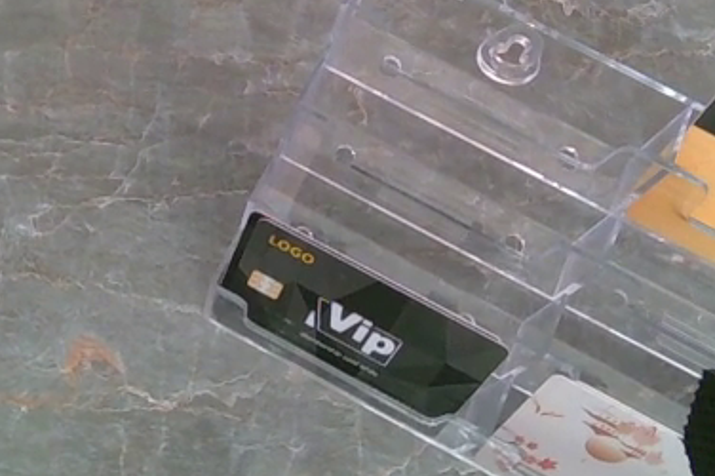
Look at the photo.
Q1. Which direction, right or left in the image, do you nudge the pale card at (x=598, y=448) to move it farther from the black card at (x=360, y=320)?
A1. Right.

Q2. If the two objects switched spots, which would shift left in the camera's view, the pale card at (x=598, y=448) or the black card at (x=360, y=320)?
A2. The pale card.

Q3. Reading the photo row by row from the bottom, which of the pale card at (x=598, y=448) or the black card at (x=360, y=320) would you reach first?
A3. The pale card.

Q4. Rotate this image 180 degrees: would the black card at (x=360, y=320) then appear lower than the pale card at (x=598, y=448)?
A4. Yes.

